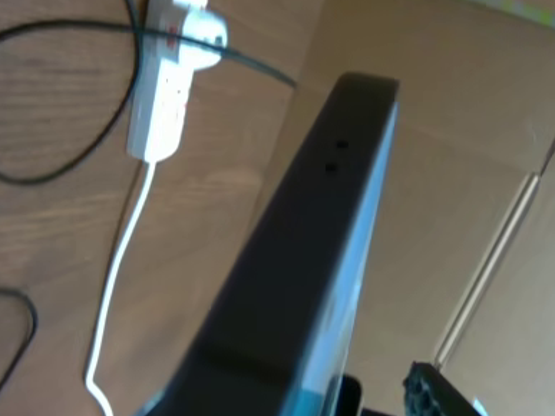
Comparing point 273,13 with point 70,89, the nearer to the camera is point 70,89.
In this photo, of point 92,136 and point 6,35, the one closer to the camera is point 6,35.
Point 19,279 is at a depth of 0.41m.
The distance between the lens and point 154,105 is 0.44m.
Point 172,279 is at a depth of 0.70m.
